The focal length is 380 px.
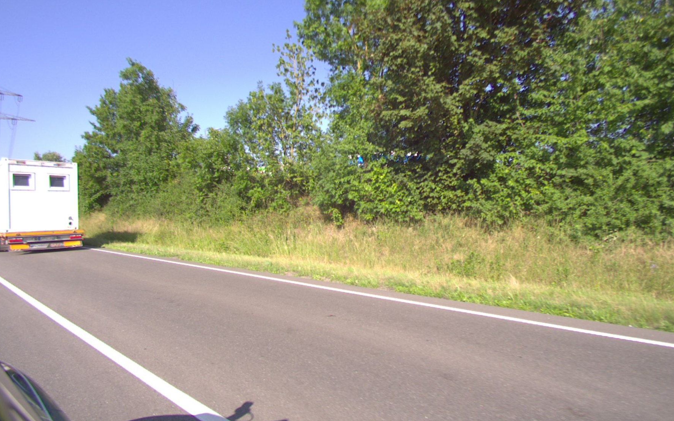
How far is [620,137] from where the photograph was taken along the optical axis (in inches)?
330

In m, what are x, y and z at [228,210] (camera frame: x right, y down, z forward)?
(-5.01, -0.02, 17.35)

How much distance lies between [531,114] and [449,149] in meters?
2.24

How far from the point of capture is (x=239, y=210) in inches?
683

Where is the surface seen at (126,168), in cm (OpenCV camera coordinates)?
(-1484, -287, 2648)

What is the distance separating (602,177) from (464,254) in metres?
3.37

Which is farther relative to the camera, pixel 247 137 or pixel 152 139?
pixel 152 139

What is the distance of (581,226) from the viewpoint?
817 cm

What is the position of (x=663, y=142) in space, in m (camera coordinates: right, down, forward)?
(6.87, -1.40, 7.98)

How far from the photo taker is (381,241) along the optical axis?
1110 cm

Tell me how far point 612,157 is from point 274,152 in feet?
36.7

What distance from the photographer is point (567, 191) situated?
29.0 ft

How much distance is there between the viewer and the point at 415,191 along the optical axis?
37.7 ft

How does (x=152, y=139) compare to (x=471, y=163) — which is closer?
(x=471, y=163)

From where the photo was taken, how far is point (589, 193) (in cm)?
890

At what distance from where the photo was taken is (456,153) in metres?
10.8

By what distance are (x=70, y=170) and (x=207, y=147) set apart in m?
5.74

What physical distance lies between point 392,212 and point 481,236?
9.33 feet

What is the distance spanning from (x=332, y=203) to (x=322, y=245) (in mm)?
1814

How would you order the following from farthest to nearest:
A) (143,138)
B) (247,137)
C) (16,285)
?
(143,138)
(247,137)
(16,285)

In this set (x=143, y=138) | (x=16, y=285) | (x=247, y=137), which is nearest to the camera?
(x=16, y=285)

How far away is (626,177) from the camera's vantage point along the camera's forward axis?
8201 mm
